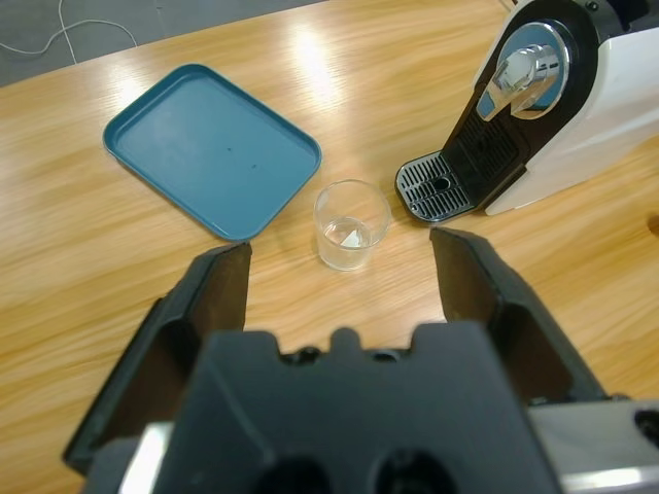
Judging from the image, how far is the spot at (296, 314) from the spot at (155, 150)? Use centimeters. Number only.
26.9
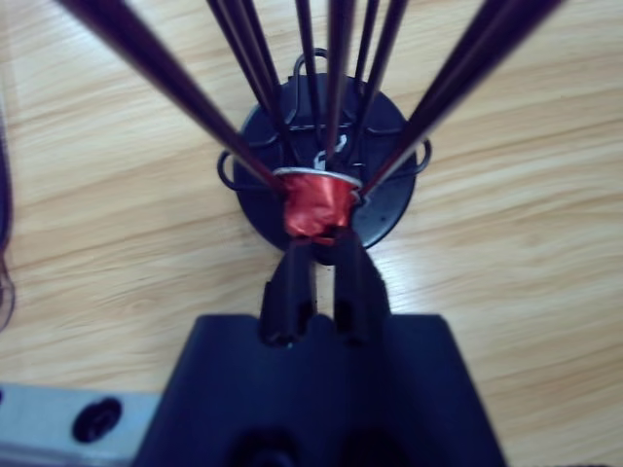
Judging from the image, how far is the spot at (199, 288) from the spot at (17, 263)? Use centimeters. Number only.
12.3
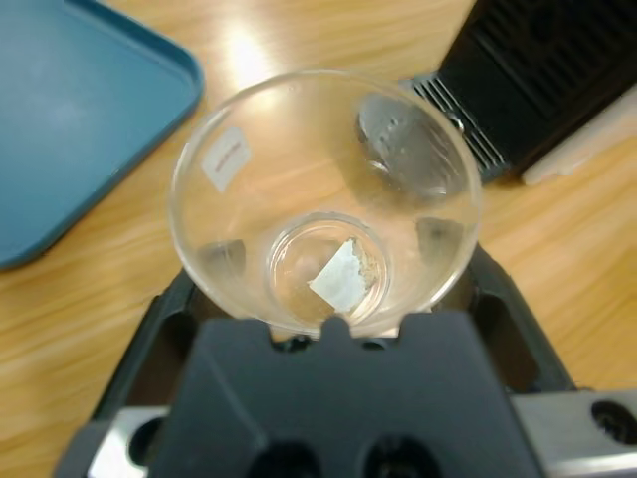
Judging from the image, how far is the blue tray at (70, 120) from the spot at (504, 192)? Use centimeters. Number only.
27.3
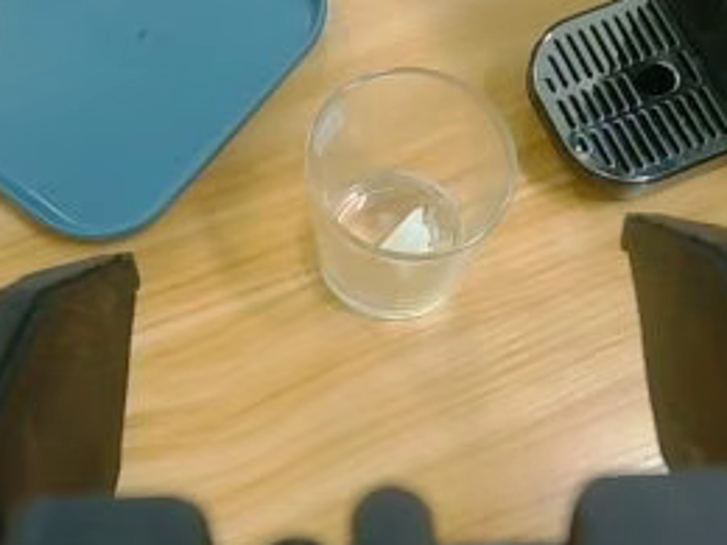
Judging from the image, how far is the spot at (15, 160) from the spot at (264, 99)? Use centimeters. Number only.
11.0
